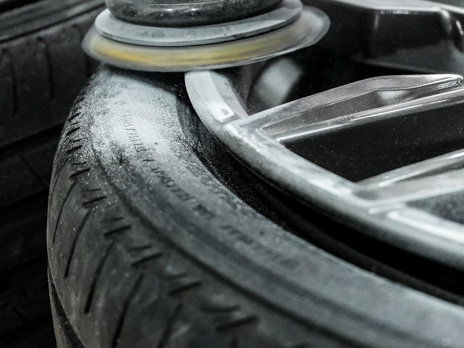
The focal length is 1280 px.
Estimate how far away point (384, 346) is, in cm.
54.3
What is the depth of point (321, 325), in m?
0.554
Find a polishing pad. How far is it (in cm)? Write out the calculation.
Pixel: (210, 51)
Opposite edges: (90, 55), (324, 34)
Apparent size = √((324 - 90)² + (55 - 34)²) = 235 px
Real size ≈ 14.5 cm
Depth = focal length × real size / apparent size = 1280 × 14.5 / 235 = 79.0 cm
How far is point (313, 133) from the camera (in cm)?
70.0
